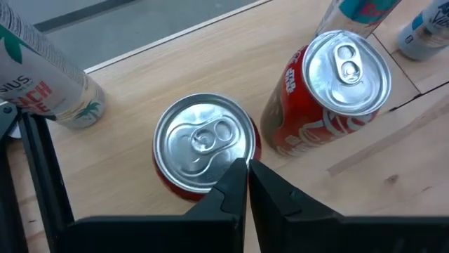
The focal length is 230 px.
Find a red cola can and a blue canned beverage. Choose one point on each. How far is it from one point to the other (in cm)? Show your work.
Red cola can: at (331, 93), depth ≈ 12.7 cm
Blue canned beverage: at (356, 16), depth ≈ 20.9 cm
Difference across the image ≈ 10.4 cm
Depth difference = 20.9 - 12.7 = 8.2 cm
Straight-line distance = √(difference across the image² + depth difference²) = √(10.4² + 8.2²) = 13.2 cm
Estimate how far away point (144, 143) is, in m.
0.24
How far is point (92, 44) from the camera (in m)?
1.30
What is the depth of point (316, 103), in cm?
12.9
